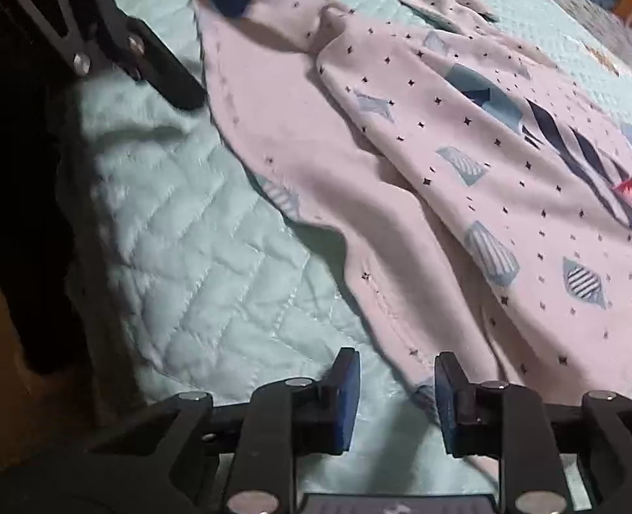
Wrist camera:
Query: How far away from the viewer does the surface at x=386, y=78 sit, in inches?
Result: about 11.0 inches
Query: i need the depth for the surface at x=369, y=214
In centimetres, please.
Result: about 20.8 centimetres
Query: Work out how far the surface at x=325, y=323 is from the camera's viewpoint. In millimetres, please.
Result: about 182 millimetres
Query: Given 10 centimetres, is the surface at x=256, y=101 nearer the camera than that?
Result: nope
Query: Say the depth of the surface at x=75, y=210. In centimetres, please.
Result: about 18.8 centimetres
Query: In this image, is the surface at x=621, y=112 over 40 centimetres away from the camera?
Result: yep
